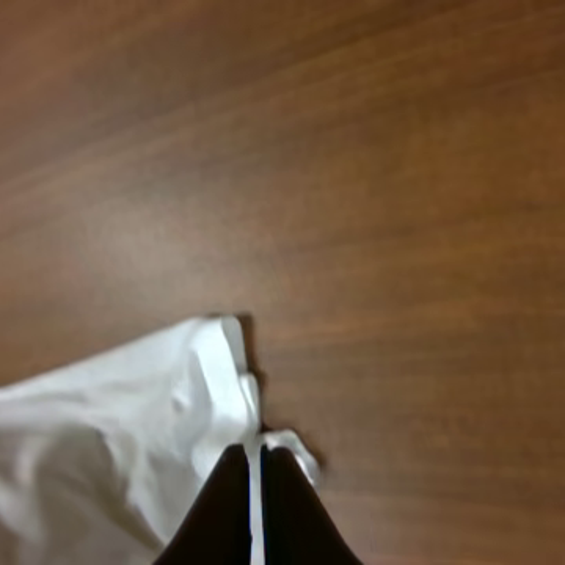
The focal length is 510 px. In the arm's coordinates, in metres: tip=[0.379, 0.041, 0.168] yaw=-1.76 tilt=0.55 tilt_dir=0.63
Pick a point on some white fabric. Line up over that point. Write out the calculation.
White fabric: pixel (44, 470)
Spot straight below the gripper: (411, 331)
Gap right in the picture ≈ -0.241 m
Gap up in the picture ≈ -0.113 m
Picture right, in the arm's axes = (cos(yaw), sin(yaw)) = (cos(-1.76), sin(-1.76)) = (-0.188, -0.982)
Picture up, in the arm's axes = (-sin(yaw), cos(yaw)) = (0.982, -0.188)
Move = gap right × picture right + gap up × picture up = -0.241 × (-0.188, -0.982) + (-0.113) × (0.982, -0.188) = (-0.066, 0.258) m
Goal = tip + move = (0.379, 0.041) + (-0.066, 0.258) = (0.313, 0.299) m
Length of the move = √((-0.066)² + 0.258²) = 0.266 m
Already lined up (within 0.02 m)? 0.266 ≥ 0.02, so no
